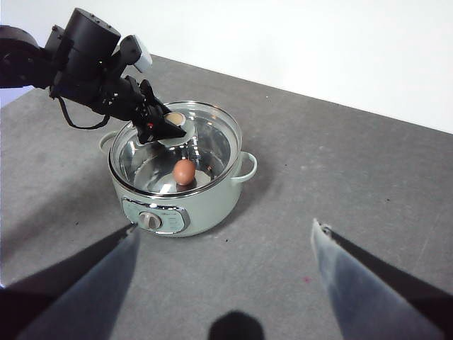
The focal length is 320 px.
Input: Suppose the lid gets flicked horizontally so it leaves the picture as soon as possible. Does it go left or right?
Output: left
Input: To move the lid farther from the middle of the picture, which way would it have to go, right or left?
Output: left
